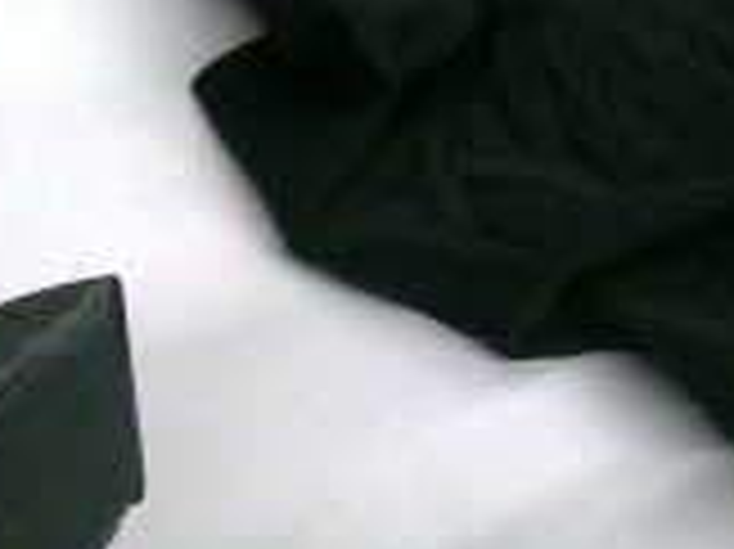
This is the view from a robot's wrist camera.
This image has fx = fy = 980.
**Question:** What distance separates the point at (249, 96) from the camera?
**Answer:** The camera is 237 millimetres from the point at (249, 96).

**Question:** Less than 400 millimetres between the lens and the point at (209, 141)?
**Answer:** Yes.

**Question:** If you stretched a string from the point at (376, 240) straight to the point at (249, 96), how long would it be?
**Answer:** ~51 millimetres

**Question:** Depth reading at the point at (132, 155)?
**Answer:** About 226 millimetres from the camera.

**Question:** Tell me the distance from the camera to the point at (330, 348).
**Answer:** Roughly 206 millimetres.

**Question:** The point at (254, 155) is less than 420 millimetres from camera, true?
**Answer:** Yes.

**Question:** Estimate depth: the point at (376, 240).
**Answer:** It's roughly 214 millimetres from the lens.

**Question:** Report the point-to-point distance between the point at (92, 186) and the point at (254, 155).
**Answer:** The distance is about 35 millimetres.

